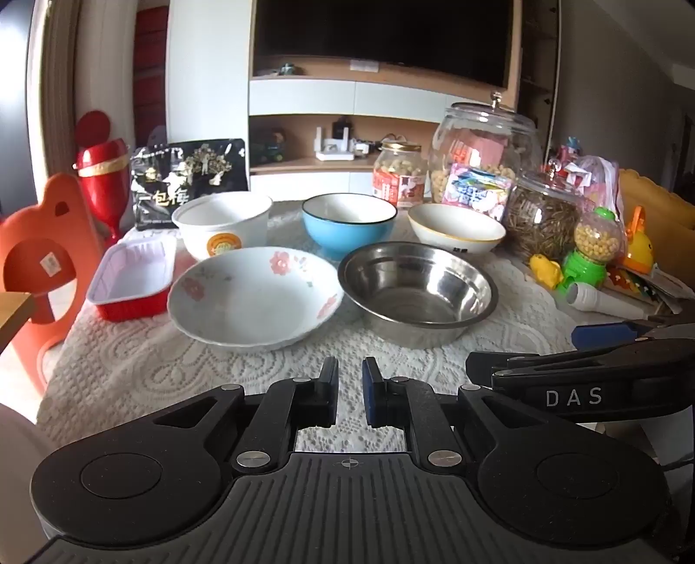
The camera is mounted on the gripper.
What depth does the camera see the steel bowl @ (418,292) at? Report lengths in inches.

around 16.2 in

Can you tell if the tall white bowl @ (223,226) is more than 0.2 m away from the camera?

yep

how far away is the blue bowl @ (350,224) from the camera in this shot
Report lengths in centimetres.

around 41.3 cm

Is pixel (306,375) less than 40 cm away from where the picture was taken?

yep

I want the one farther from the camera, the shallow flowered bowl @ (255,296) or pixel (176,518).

the shallow flowered bowl @ (255,296)

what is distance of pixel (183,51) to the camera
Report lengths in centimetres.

around 119.8 cm

